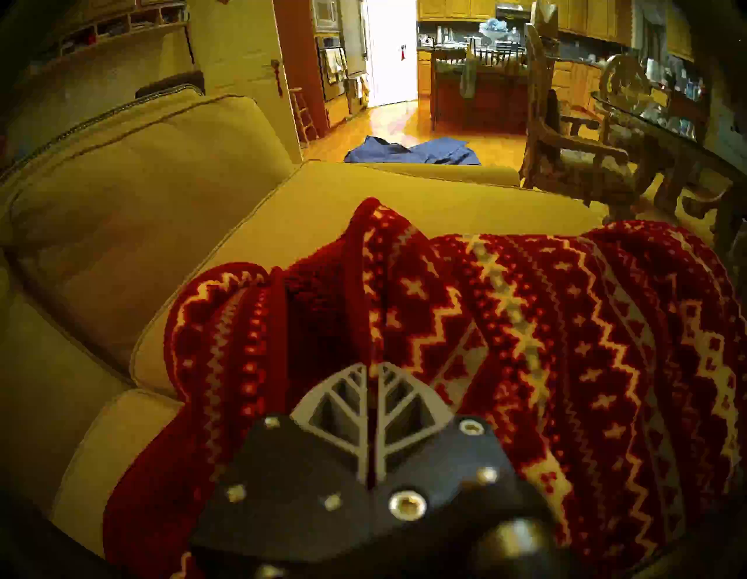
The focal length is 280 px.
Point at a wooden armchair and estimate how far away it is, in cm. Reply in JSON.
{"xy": [572, 165], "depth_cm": 115.3}
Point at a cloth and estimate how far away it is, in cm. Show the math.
Pixel: (439, 151)
Opposite edges: (353, 149), (473, 151)
Size in the image = √((473 - 353)² + (151 - 149)²) = 120 px
Real size ≈ 112.8 cm
Distance = focal length × real size / size in the image = 280 × 112.8 / 120 = 263.2 cm
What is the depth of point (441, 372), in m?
0.126
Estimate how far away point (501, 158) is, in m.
2.540
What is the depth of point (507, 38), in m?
2.643
